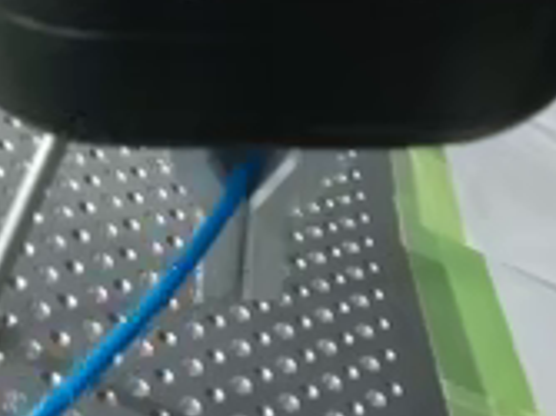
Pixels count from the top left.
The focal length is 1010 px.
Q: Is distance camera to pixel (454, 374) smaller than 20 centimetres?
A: no
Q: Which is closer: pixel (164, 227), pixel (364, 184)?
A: pixel (164, 227)
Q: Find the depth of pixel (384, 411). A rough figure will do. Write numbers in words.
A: forty centimetres
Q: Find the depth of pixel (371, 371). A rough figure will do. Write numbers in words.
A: forty-two centimetres
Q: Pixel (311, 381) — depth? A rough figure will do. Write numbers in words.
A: forty centimetres
